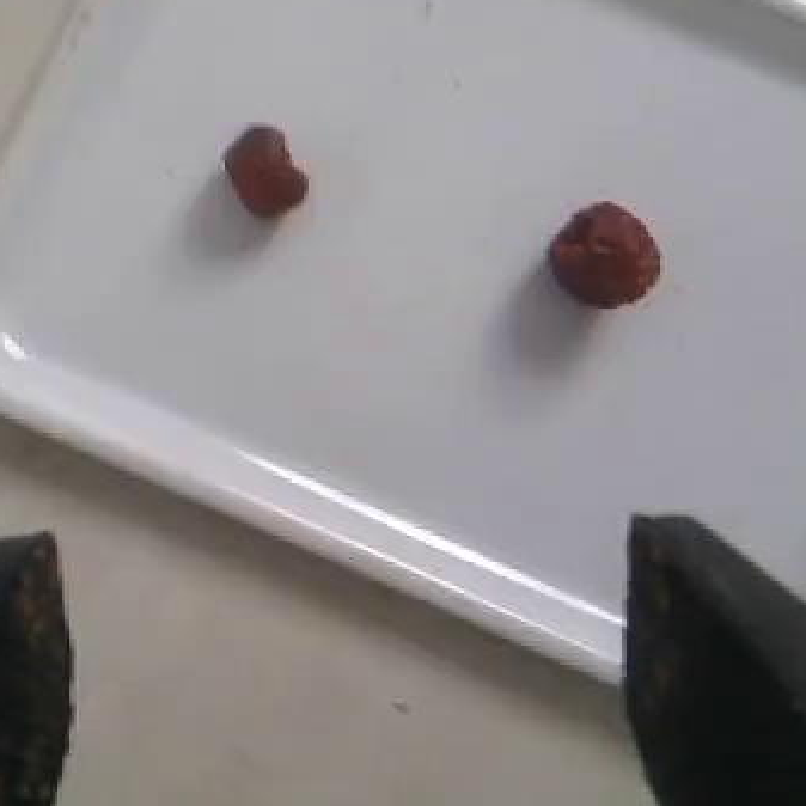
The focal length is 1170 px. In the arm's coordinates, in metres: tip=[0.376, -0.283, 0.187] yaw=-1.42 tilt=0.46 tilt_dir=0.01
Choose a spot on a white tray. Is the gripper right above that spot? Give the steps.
White tray: at (481, 58)
Going straight down, the gripper lands at: (280, 485)
Offset right in the image ≈ 0.056 m
Offset up in the image ≈ 0.119 m
Image right, in the arm's axes = (cos(yaw), sin(yaw)) = (cos(-1.42), sin(-1.42)) = (0.150, -0.989)
Image up, in the arm's axes = (-sin(yaw), cos(yaw)) = (0.989, 0.150)
Move = offset right × image right + offset up × image up = 0.056 × (0.150, -0.989) + 0.119 × (0.989, 0.150) = (0.126, -0.038) m
New position = tip + move = (0.376, -0.283) + (0.126, -0.038) = (0.502, -0.321) m
Distance to move = √(0.126² + (-0.038)²) = 0.132 m
Lined up (within 0.02 m)? 0.132 ≥ 0.02, so no
